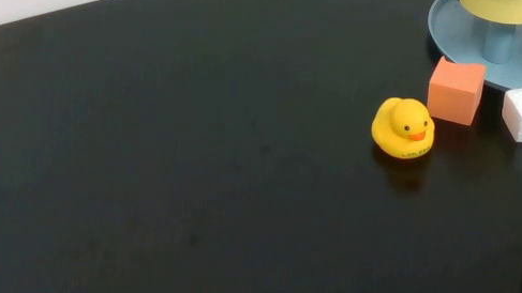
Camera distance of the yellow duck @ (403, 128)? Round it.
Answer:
Maybe 0.48 m.
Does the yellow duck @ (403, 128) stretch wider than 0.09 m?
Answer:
No.
